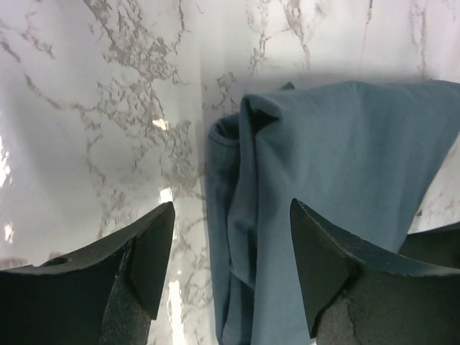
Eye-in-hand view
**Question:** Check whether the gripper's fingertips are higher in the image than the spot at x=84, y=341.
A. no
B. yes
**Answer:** B. yes

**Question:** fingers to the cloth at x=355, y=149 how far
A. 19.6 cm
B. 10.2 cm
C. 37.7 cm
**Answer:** B. 10.2 cm

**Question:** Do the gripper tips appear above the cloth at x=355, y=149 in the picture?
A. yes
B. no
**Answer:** B. no

